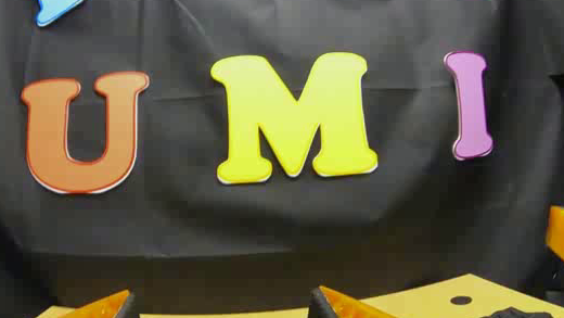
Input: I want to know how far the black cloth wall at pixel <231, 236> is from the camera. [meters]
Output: 0.671
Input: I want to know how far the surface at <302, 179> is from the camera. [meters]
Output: 0.698
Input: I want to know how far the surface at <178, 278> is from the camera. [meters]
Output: 0.660
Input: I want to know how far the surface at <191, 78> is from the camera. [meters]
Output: 0.678
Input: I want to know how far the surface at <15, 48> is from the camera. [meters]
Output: 0.633
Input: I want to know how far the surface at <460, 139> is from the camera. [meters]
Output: 0.770
